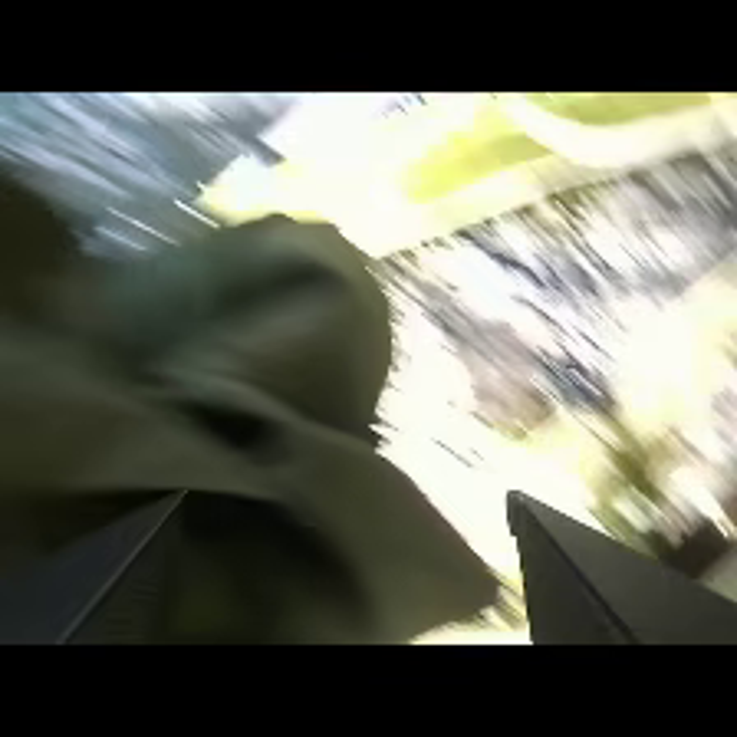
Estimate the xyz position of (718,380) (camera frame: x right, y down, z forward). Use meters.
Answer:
(0.180, -0.001, 0.379)

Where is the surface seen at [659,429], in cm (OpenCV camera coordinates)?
(15.0, 2.2, 37.5)

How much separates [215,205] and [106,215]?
46 mm

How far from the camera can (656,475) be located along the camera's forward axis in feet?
1.228

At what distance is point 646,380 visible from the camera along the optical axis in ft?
1.226

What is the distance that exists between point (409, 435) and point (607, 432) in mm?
95

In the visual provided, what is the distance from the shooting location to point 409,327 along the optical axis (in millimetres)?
357

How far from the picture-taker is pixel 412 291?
1.175 feet

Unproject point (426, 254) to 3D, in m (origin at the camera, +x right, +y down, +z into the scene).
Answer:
(0.037, -0.058, 0.359)

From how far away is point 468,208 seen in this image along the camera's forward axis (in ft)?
1.184

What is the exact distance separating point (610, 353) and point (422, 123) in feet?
0.452

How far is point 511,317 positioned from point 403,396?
6.3 centimetres

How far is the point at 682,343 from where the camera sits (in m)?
0.376

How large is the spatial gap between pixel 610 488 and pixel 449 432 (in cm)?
8.2

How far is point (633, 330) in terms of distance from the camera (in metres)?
0.373

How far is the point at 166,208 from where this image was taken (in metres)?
0.342

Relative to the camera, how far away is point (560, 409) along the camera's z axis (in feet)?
1.207

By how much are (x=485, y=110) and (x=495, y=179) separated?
0.103 feet
